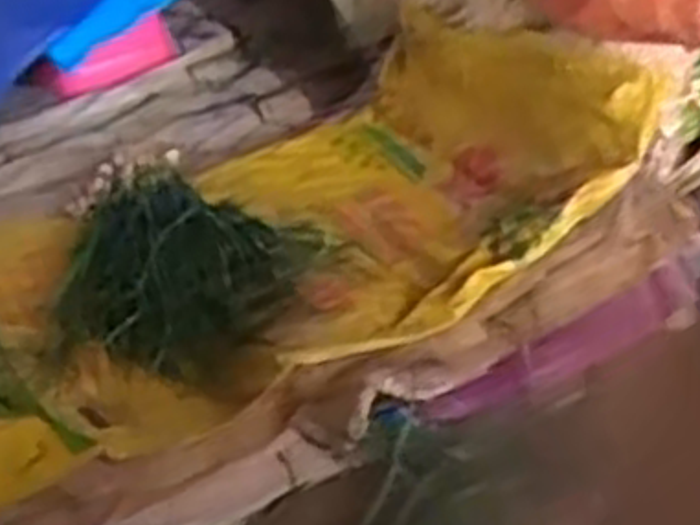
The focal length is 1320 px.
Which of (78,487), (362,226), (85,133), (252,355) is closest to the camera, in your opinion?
(78,487)

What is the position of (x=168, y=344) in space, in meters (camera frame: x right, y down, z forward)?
(-0.180, 0.081, 1.304)

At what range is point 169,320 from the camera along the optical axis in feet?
4.342

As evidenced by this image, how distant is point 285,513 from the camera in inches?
45.22

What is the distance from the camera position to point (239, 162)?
68.37 inches

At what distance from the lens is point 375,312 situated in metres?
1.309

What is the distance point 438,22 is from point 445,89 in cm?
10.4

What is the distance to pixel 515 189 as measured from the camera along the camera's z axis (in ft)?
4.917

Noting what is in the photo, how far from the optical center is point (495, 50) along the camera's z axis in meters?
1.623

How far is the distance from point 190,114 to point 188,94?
102 millimetres

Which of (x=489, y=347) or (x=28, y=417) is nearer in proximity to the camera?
(x=28, y=417)

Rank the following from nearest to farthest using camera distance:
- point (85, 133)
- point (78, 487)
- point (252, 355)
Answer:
point (78, 487), point (252, 355), point (85, 133)

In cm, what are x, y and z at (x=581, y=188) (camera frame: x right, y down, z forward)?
(23.7, -7.6, 135.5)

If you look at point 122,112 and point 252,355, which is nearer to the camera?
point 252,355

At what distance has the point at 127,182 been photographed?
62.13 inches

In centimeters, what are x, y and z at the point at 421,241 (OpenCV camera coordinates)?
(8.1, -2.4, 148.3)

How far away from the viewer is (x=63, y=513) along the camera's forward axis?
1.111 m

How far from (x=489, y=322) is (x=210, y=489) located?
33.6 cm

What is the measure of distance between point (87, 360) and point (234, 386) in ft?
0.500

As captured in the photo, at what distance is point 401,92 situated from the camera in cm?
174.7

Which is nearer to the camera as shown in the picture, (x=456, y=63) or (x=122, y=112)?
(x=456, y=63)

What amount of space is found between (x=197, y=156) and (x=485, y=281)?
22.16 inches

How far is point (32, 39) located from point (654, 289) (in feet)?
3.226
